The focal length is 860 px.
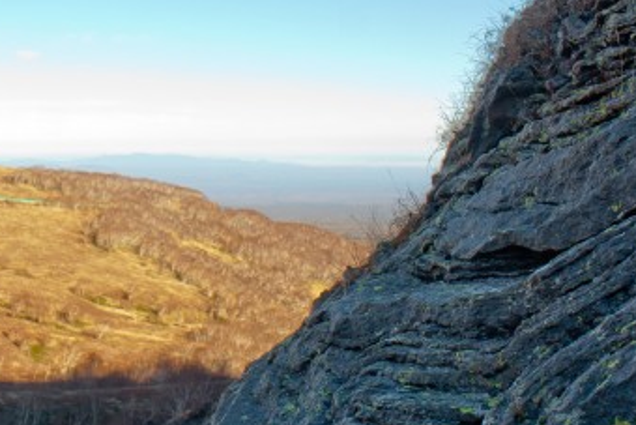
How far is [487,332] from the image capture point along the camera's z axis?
832 centimetres

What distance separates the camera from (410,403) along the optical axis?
7.86 meters

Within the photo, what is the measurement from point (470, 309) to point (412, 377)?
2.77 ft

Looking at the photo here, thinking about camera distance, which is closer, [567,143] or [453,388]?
[453,388]

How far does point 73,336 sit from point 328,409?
211 ft

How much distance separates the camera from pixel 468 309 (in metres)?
8.54

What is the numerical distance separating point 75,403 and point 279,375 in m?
43.0

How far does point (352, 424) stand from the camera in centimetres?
820

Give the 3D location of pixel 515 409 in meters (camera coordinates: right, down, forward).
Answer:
(1.41, 1.46, 6.86)

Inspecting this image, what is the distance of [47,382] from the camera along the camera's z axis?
56.5 metres

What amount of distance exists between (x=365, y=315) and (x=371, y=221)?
591 cm

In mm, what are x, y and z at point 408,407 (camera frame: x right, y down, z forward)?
(741, 1691, 7837)

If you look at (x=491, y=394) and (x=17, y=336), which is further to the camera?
(x=17, y=336)

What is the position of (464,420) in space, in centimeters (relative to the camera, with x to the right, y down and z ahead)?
(115, 170, 748)

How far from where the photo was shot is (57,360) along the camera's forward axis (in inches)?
2510

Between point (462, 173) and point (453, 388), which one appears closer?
point (453, 388)

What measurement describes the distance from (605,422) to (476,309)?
91.7 inches

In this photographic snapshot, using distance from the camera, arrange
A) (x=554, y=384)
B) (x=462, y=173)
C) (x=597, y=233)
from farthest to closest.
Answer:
(x=462, y=173), (x=597, y=233), (x=554, y=384)

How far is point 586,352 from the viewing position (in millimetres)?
6804

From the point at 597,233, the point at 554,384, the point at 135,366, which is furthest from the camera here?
the point at 135,366

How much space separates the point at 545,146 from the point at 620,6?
198 cm

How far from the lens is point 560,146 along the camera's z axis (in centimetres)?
964

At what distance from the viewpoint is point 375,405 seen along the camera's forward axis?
26.6 ft
